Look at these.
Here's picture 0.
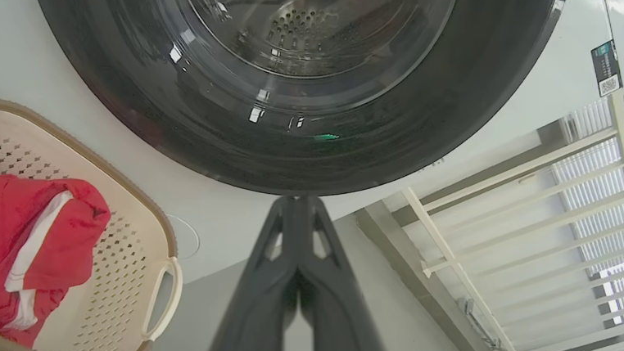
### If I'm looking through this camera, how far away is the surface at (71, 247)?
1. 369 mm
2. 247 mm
1

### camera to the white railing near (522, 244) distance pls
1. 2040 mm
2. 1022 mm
1

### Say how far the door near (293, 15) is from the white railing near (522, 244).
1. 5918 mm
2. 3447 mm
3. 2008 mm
3

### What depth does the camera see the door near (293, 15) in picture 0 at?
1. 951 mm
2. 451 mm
2

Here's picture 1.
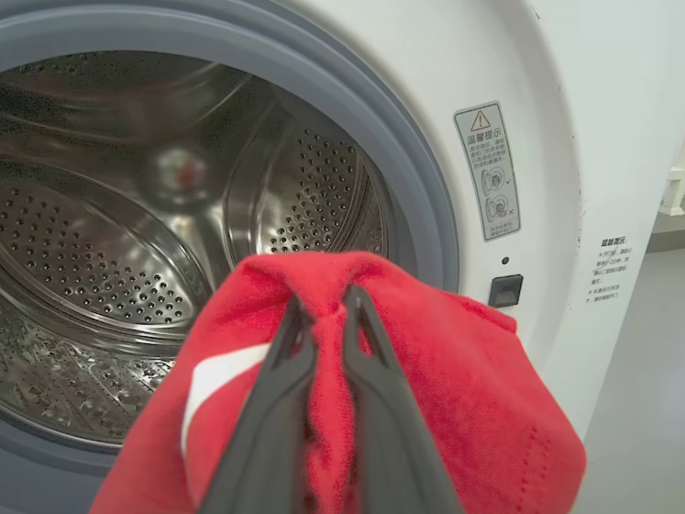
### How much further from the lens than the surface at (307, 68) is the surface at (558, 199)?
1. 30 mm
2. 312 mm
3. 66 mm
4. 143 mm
3

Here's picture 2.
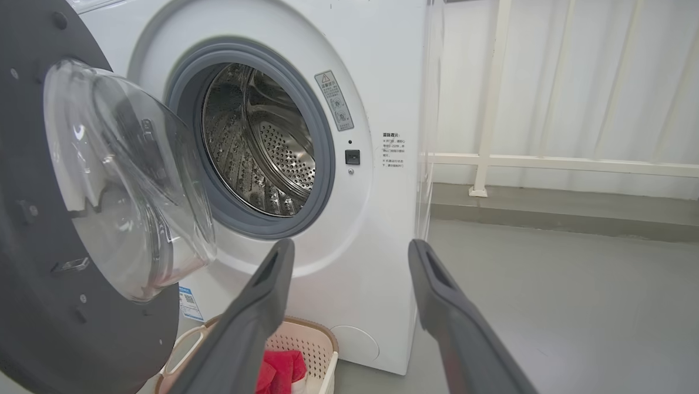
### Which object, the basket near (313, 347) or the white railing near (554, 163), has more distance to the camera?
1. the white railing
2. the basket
1

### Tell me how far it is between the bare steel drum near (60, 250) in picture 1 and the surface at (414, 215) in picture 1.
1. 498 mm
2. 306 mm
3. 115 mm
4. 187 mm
1

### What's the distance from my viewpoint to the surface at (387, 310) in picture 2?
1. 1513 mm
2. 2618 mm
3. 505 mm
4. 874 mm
3

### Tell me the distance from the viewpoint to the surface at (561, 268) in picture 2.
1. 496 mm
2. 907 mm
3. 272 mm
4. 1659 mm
2

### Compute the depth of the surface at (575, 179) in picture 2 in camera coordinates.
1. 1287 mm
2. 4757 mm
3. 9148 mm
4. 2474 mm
1

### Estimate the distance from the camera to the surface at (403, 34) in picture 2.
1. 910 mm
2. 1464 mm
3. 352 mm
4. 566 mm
3

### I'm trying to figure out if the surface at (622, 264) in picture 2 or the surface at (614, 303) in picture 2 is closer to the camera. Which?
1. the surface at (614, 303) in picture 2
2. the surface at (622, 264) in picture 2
1

